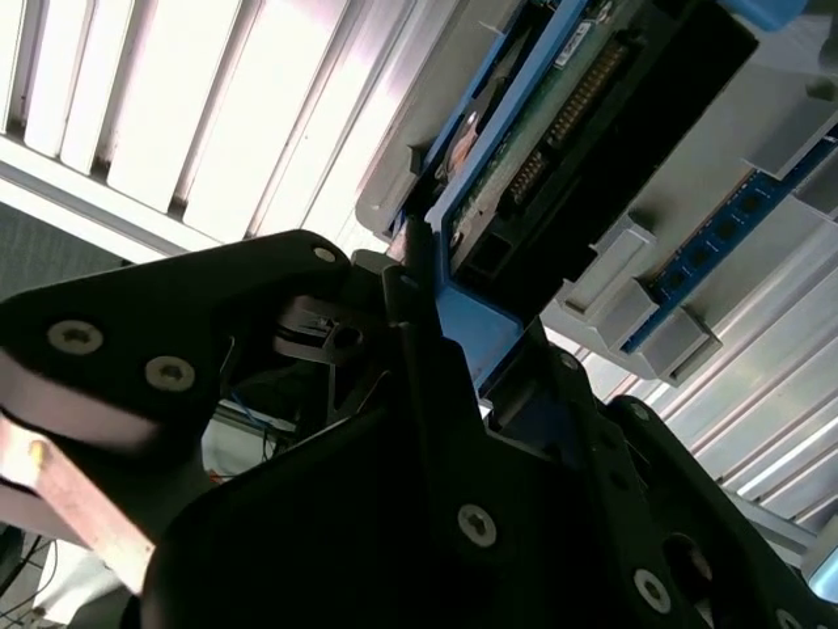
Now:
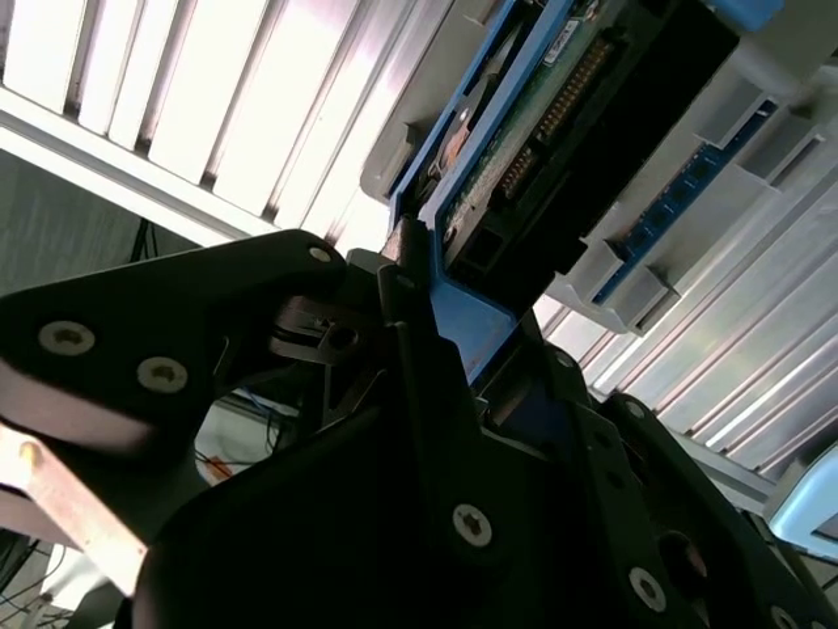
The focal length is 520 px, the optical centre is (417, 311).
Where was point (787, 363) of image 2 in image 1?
[834, 408]
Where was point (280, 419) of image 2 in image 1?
[277, 433]
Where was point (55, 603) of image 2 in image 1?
[48, 617]
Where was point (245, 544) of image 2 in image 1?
on the gripper
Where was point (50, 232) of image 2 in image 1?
[37, 239]
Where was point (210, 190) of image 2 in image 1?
[179, 219]
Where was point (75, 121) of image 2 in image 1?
[20, 141]
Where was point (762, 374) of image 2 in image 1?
[808, 416]
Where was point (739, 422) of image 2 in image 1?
[776, 470]
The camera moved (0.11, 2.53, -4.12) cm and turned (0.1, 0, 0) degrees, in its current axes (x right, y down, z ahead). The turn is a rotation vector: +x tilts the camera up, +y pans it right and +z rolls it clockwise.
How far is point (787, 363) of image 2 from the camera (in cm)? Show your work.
Same point in image 1: (834, 408)
Lens distortion: small
Without the rotation = (834, 408) rotated by (-0.1, 0, 0) degrees = (834, 409)
Shift in x = 834 - 787 = 47 px
Pixels from centre = 834 - 417 = 417 px
Depth = (focal length * move right - pixels from centre * move ahead) / shift = (520 * 0.11 - 417 * (-4.12)) / 47 = (57.2 - (-1718.04)) / 47 = 1775.24 / 47 = 37.8 cm
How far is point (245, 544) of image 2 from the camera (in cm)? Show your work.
Same point in image 1: it moves with the camera, so can't triangulate
Depth by eye: about 5.7 cm
